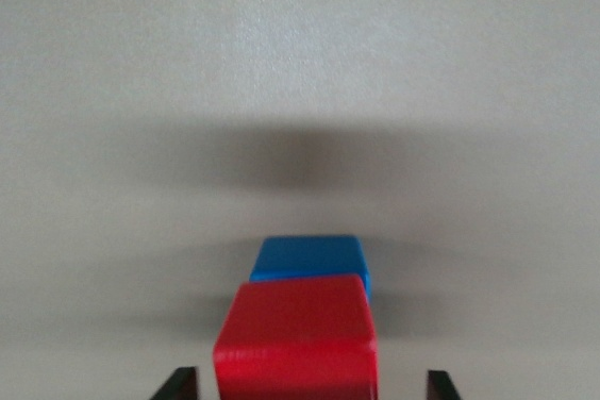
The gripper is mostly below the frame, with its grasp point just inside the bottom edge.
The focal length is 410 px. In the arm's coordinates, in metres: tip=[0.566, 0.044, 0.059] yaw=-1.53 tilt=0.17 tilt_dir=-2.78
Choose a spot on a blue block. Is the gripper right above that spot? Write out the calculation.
Blue block: pixel (311, 257)
Going straight down, the gripper lands at: (316, 381)
Offset right in the image ≈ 0.000 m
Offset up in the image ≈ 0.040 m
Image right, in the arm's axes = (cos(yaw), sin(yaw)) = (cos(-1.53), sin(-1.53)) = (0.041, -0.999)
Image up, in the arm's axes = (-sin(yaw), cos(yaw)) = (0.999, 0.041)
Move = offset right × image right + offset up × image up = 0.000 × (0.041, -0.999) + 0.040 × (0.999, 0.041) = (0.040, 0.002) m
Target = tip + move = (0.566, 0.044) + (0.040, 0.002) = (0.606, 0.046) m
Distance to move = √(0.040² + 0.002²) = 0.040 m
Lined up (within 0.02 m)? 0.040 ≥ 0.02, so no
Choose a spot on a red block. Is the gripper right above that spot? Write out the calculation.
Red block: pixel (299, 383)
Going straight down, the gripper lands at: (316, 381)
Offset right in the image ≈ -0.004 m
Offset up in the image ≈ 0.024 m
Image right, in the arm's axes = (cos(yaw), sin(yaw)) = (cos(-1.53), sin(-1.53)) = (0.041, -0.999)
Image up, in the arm's axes = (-sin(yaw), cos(yaw)) = (0.999, 0.041)
Move = offset right × image right + offset up × image up = -0.004 × (0.041, -0.999) + 0.024 × (0.999, 0.041) = (0.024, 0.005) m
Target = tip + move = (0.566, 0.044) + (0.024, 0.005) = (0.590, 0.049) m
Distance to move = √(0.024² + 0.005²) = 0.025 m
Lined up (within 0.02 m)? 0.025 ≥ 0.02, so no
